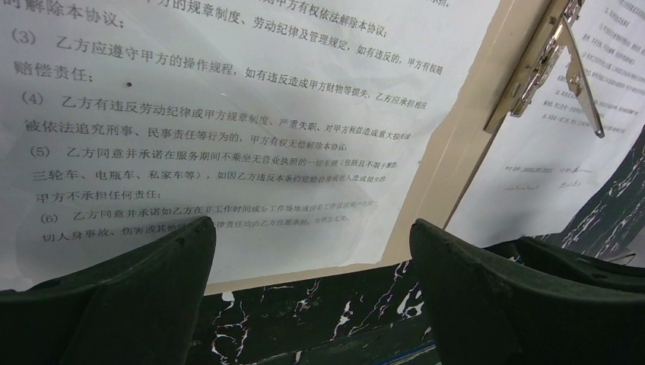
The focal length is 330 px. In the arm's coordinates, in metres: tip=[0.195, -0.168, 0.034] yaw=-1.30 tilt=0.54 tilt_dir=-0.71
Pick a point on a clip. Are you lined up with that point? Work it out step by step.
Clip: at (547, 53)
Where the gripper would land: (294, 202)
Error right in the image ≈ 0.153 m
Error up in the image ≈ 0.059 m
Image right, in the arm's axes = (cos(yaw), sin(yaw)) = (cos(-1.30), sin(-1.30)) = (0.267, -0.964)
Image up, in the arm's axes = (-sin(yaw), cos(yaw)) = (0.964, 0.267)
Move = error right × image right + error up × image up = 0.153 × (0.267, -0.964) + 0.059 × (0.964, 0.267) = (0.098, -0.132) m
New position = tip + move = (0.195, -0.168) + (0.098, -0.132) = (0.293, -0.300) m
Length of the move = √(0.098² + (-0.132)²) = 0.164 m
Lined up (within 0.02 m)? 0.164 ≥ 0.02, so no
